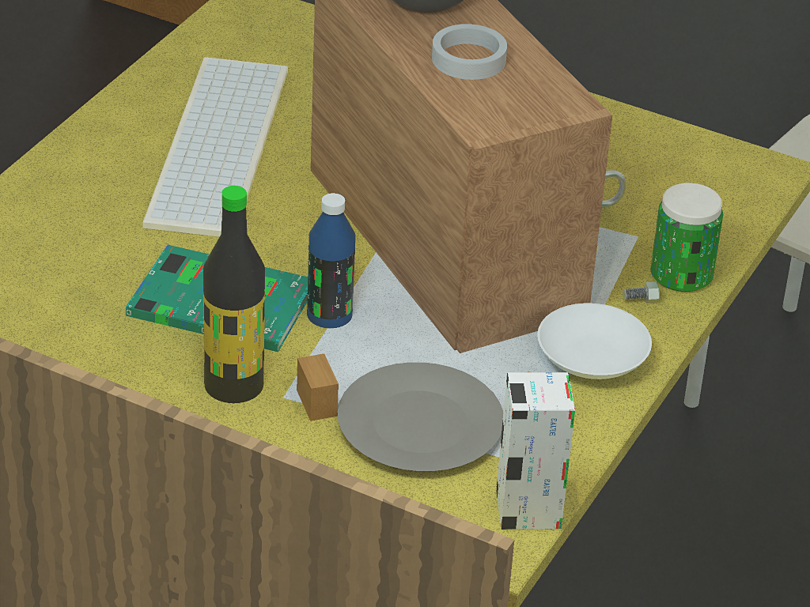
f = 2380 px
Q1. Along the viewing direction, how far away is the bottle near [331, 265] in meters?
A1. The bottle near [331, 265] lies at roughly 3.09 meters from the camera.

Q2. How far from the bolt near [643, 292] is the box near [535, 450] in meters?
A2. Going straight from the box near [535, 450] to the bolt near [643, 292] covers 0.50 meters.

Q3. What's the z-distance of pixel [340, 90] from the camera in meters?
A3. The range from the camera to pixel [340, 90] is 3.26 meters.

